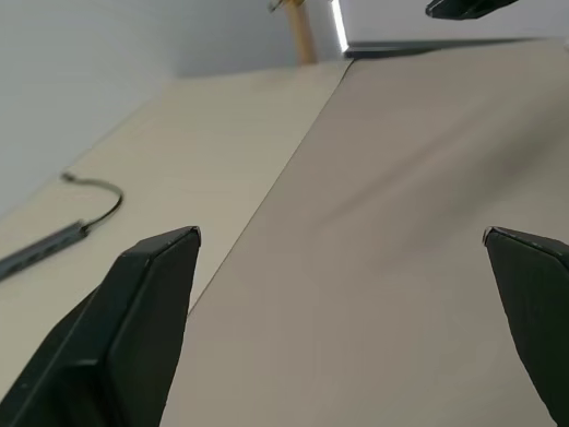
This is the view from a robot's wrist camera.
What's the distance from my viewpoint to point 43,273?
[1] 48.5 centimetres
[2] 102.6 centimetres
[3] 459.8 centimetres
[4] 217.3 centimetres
1
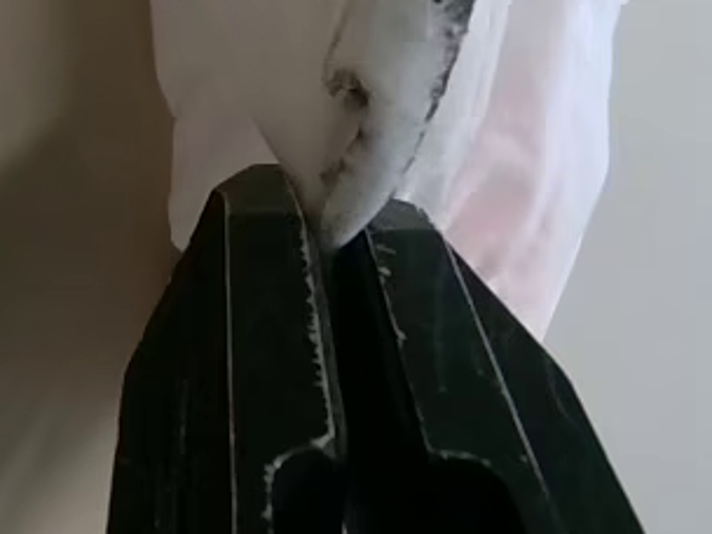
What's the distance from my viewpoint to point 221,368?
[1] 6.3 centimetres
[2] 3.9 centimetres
1
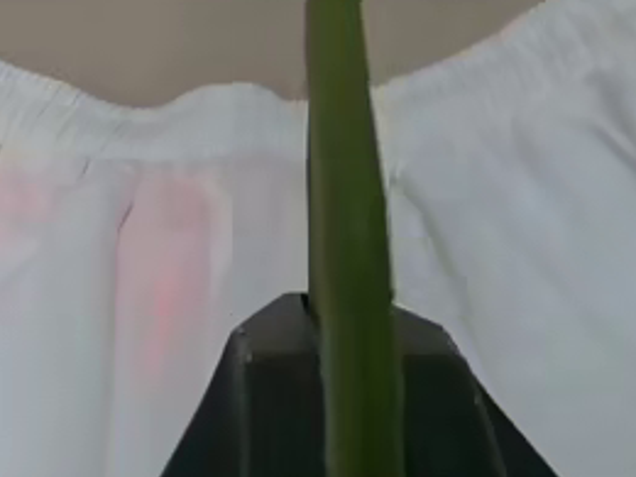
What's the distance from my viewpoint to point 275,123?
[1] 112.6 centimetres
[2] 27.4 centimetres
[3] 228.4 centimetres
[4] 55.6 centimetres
2
